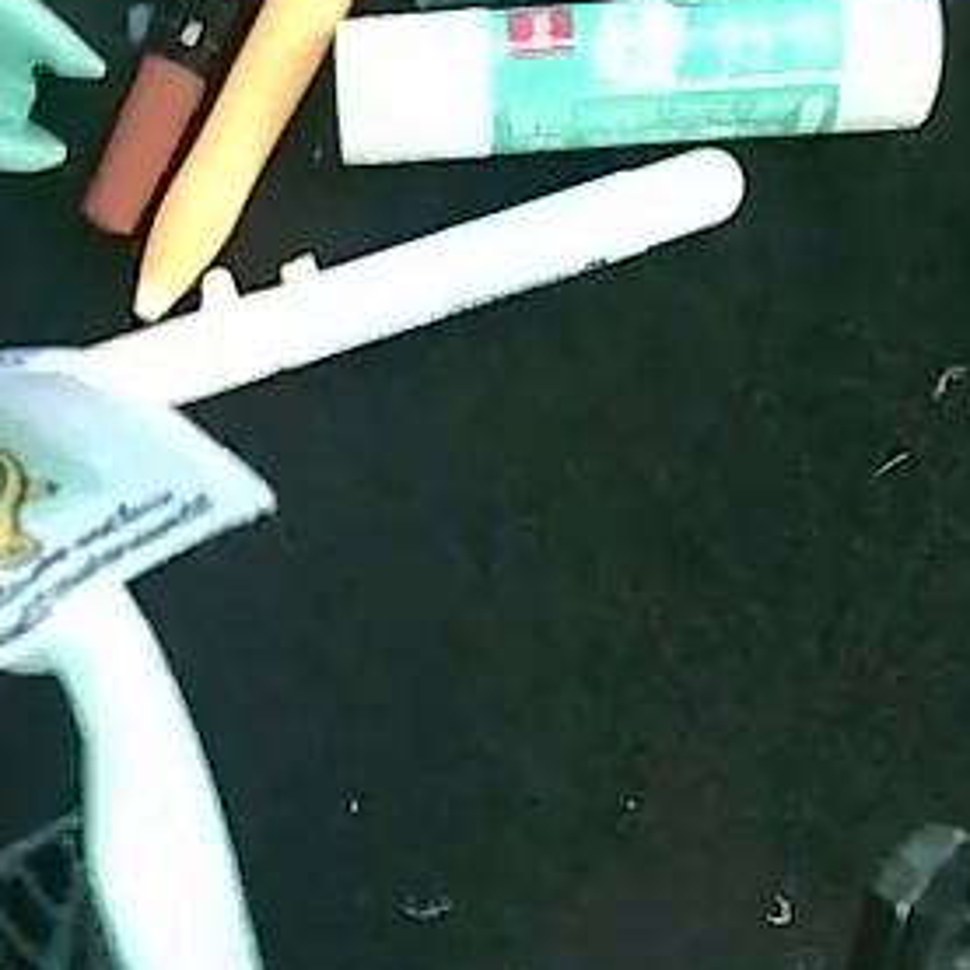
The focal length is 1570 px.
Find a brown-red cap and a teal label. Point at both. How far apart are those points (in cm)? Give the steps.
Brown-red cap: pixel (141, 145), depth ≈ 24.1 cm
Teal label: pixel (646, 68), depth ≈ 23.1 cm
Offset in the image plane ≈ 7.5 cm
Depth offset = 24.1 − 23.1 = 1.0 cm
Straight-line distance = √(offset in the image plane² + depth offset²) = √(7.5² + 1.0²) = 7.6 cm
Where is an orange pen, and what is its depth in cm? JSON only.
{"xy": [313, 26], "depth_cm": 23.9}
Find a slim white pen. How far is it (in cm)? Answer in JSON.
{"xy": [470, 271], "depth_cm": 23.1}
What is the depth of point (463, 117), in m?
0.236
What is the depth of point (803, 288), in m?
0.244
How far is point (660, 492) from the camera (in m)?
0.249
